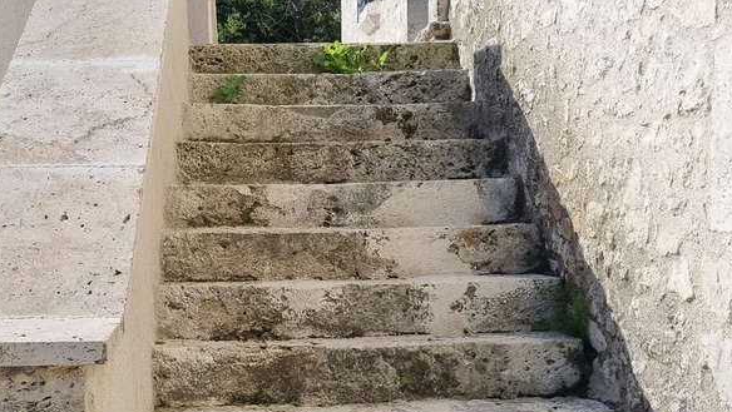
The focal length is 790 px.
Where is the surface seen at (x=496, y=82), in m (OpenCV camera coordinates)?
(0.52, -0.50, 3.26)

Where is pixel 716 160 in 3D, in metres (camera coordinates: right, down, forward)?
(0.75, -0.10, 1.79)

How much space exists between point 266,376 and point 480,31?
198 cm

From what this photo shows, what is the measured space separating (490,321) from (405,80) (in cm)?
143

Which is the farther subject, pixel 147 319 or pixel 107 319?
pixel 147 319

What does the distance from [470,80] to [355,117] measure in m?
0.62

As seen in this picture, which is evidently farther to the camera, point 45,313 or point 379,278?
point 379,278

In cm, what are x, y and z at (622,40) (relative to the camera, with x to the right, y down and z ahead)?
(68, -45, 221)

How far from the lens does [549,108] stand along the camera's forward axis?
2.74 metres

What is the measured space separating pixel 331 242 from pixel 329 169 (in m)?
0.49

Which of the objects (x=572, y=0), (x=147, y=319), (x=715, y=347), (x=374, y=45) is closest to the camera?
(x=715, y=347)

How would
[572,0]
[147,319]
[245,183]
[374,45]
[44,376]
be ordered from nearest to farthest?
[44,376] < [147,319] < [572,0] < [245,183] < [374,45]

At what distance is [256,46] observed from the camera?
12.6 feet

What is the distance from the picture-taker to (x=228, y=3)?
14649 mm

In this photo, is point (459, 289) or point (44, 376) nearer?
point (44, 376)

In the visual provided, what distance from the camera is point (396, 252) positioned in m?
2.73

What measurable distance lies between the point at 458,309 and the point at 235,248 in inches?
30.0

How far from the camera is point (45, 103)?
202 cm

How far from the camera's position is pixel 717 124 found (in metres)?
1.78

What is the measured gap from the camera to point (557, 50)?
2.68 metres

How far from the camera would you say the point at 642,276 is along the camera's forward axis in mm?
2136

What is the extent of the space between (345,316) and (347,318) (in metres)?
0.01

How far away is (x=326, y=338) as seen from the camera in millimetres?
2431
